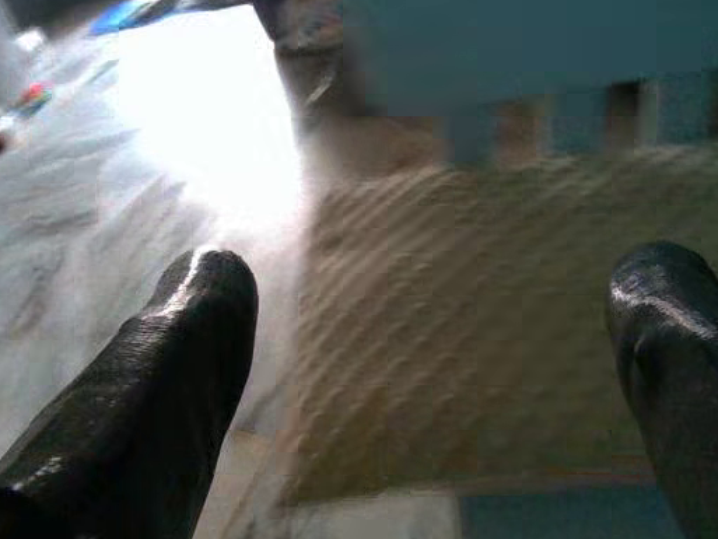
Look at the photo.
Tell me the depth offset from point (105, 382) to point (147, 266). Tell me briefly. Around 39.4 inches deeper.
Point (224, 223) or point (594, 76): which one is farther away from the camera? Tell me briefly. It's point (224, 223).
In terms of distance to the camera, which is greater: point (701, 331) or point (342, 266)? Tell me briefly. Point (342, 266) sits farther back.
